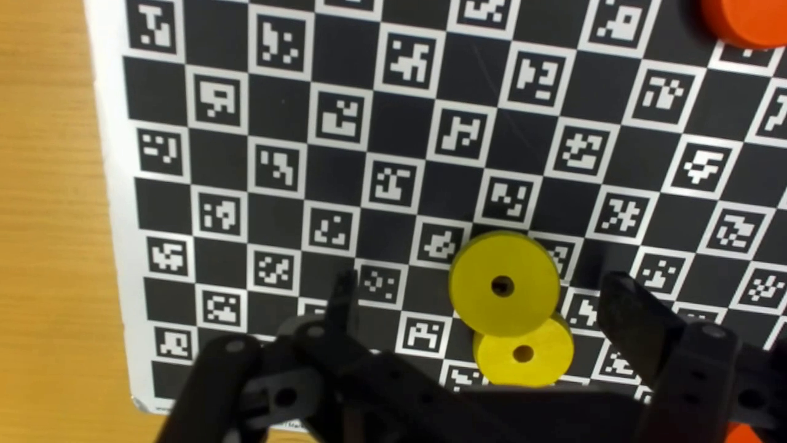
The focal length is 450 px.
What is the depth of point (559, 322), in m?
0.163
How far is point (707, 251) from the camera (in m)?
0.160
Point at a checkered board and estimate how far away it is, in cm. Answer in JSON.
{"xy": [340, 133], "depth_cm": 14.9}
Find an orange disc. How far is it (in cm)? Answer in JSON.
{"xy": [747, 22], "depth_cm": 12.3}
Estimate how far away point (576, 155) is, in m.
0.149
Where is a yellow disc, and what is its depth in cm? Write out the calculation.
Position in the image: (504, 280)
Edge pixels: (449, 283), (559, 283)
Size in the image = 559 - 449 = 110 px
True size ≈ 3.6 cm
Distance = focal length * true size / size in the image = 450 * 3.6 / 110 = 14.7 cm
